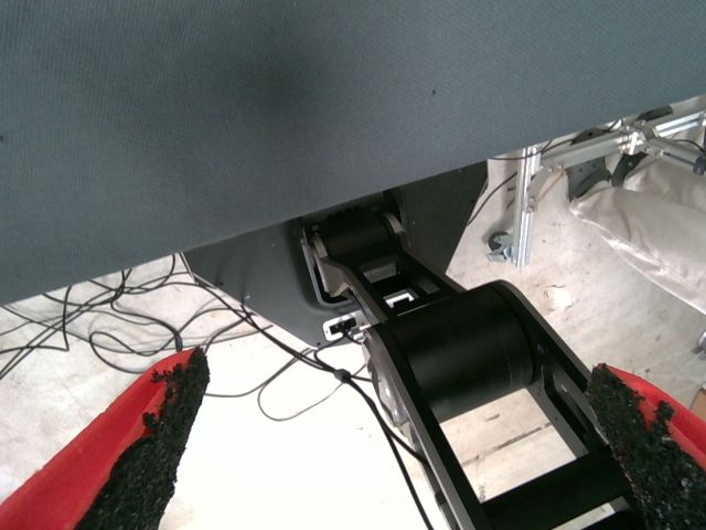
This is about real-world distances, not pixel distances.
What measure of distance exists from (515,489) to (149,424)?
35.7cm

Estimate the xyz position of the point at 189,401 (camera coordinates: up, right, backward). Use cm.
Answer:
(-2.7, -3.5, -8.7)

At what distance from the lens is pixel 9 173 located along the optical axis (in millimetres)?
105

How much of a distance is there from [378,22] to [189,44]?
4.9cm

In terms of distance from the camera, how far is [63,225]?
0.377 feet

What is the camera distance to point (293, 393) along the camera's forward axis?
1487 millimetres

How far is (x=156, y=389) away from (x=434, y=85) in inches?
4.33

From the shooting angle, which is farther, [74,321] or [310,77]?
[74,321]

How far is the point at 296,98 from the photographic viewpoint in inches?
4.63

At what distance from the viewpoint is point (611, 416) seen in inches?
3.46

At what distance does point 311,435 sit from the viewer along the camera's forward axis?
5.392ft

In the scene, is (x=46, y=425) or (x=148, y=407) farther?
(x=46, y=425)

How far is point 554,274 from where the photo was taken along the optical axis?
1605mm

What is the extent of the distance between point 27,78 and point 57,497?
0.09 metres

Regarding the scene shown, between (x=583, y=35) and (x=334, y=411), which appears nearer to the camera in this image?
(x=583, y=35)

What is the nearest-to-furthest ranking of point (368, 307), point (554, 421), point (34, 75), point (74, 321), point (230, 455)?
point (34, 75), point (554, 421), point (368, 307), point (74, 321), point (230, 455)

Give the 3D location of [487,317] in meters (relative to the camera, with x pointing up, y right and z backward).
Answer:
(-0.050, 0.132, -0.448)

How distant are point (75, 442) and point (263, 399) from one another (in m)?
1.47

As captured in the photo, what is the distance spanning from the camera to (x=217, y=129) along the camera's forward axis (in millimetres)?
115

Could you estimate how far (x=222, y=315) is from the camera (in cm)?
121.6

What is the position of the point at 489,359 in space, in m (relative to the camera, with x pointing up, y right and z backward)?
(-0.091, 0.130, -0.433)

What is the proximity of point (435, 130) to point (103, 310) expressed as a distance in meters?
1.19

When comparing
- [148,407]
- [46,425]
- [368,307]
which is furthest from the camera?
[46,425]
